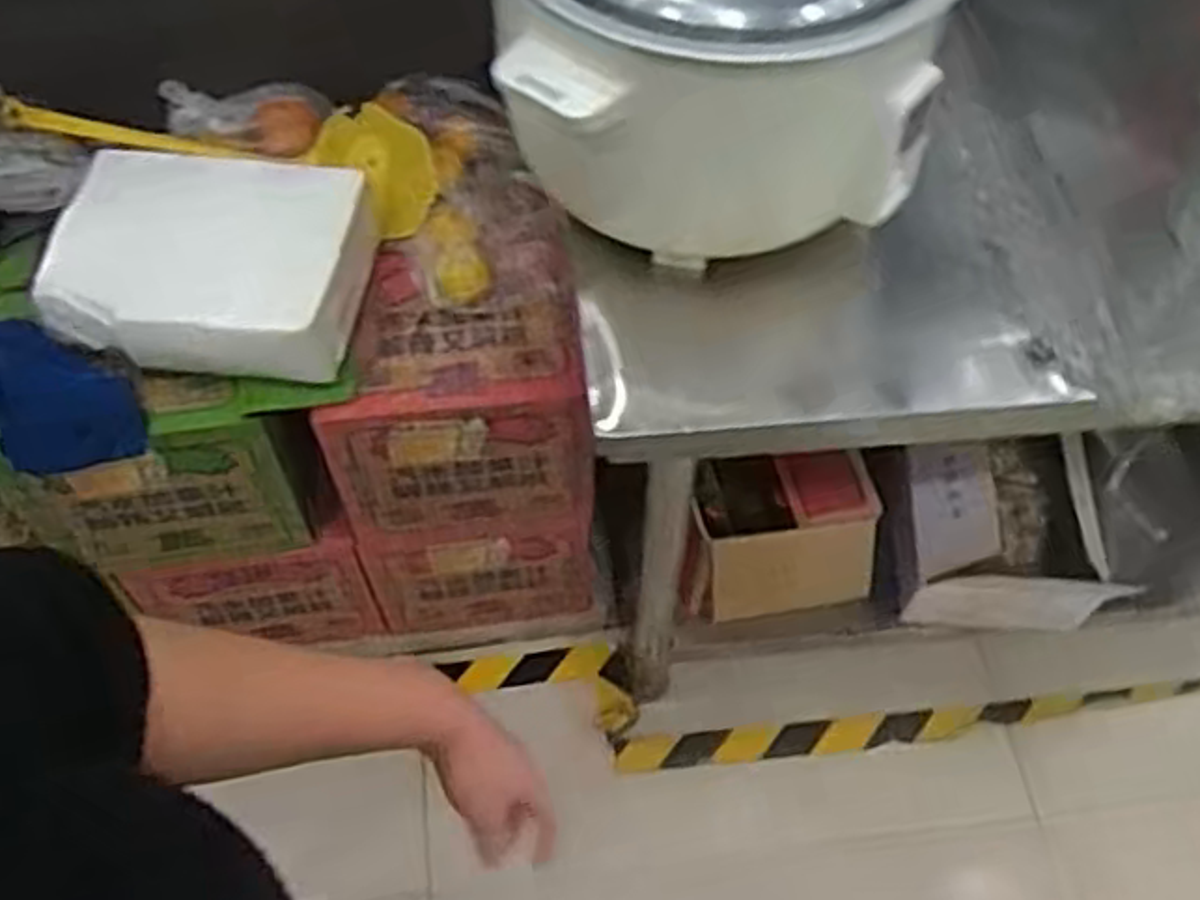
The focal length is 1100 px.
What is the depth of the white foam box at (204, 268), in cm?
104.5
